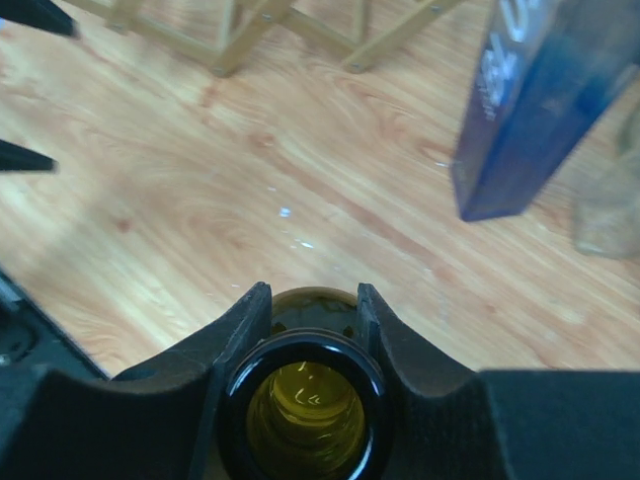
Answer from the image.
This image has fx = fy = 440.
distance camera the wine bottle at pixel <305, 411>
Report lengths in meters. roughly 0.099 m
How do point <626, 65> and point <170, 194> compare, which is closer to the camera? point <626, 65>
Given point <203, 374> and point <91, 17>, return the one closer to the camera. point <203, 374>
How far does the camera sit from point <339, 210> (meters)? roughly 0.424 m
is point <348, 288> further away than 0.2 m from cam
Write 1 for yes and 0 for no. 1
